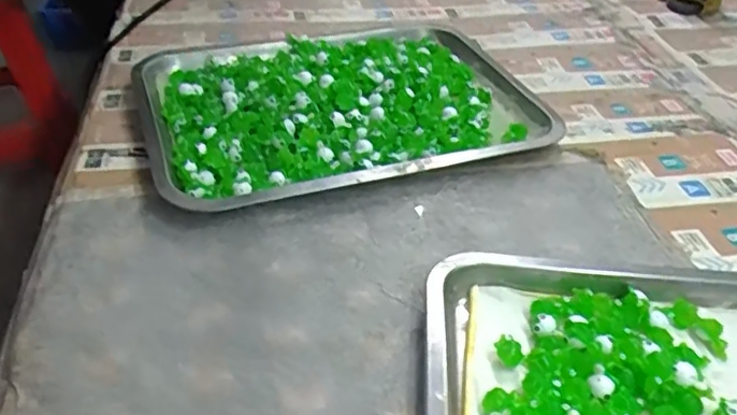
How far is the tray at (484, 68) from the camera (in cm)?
60.7
